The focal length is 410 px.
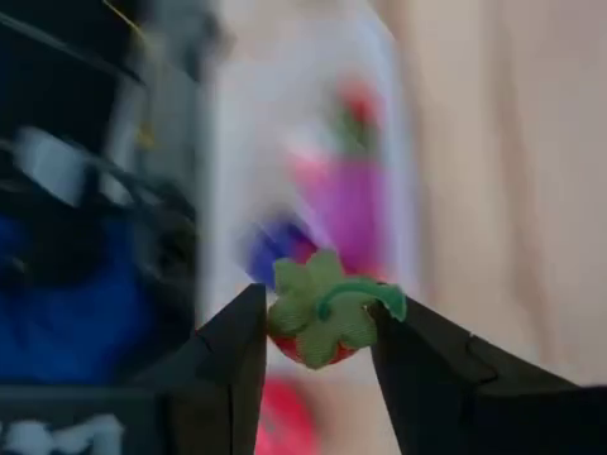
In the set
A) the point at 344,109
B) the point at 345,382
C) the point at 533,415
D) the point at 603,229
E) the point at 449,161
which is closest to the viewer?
the point at 533,415

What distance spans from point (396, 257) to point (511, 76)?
0.100 meters

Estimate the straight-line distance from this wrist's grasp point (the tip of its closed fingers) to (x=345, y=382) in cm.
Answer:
13.7

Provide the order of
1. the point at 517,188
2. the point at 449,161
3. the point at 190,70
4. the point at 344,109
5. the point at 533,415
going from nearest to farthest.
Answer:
the point at 533,415
the point at 517,188
the point at 449,161
the point at 344,109
the point at 190,70

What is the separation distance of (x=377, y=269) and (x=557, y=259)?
8.1cm

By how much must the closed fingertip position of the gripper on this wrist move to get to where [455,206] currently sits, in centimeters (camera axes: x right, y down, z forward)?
(6.9, -2.9, 9.2)

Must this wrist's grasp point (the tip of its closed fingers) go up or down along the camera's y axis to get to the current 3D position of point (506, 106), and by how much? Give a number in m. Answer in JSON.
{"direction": "up", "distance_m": 0.074}

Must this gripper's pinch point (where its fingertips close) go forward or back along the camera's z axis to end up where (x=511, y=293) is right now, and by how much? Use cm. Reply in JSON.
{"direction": "forward", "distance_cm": 7.3}

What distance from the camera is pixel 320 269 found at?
0.352ft

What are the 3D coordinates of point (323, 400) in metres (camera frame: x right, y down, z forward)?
(0.011, 0.099, 0.236)

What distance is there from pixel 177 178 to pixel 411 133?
208 millimetres

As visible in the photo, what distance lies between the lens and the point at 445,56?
0.214 meters

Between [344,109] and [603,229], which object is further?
[344,109]

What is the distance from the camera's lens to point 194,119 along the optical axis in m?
0.350

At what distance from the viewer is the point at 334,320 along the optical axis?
0.097 m

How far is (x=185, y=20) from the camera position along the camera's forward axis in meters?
0.377

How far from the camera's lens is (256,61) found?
0.307 metres

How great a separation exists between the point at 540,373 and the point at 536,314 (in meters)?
0.129

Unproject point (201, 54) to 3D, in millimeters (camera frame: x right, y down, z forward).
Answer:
(-90, -151, 353)

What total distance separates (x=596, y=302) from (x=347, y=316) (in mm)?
123

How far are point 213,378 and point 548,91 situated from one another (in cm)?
19.0

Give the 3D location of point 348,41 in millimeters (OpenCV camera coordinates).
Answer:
(27, -115, 254)

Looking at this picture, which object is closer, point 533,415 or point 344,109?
point 533,415

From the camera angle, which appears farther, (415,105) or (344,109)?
(344,109)

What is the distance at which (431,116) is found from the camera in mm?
215

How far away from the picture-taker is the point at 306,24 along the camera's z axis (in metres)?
0.278

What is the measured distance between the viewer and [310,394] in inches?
9.48
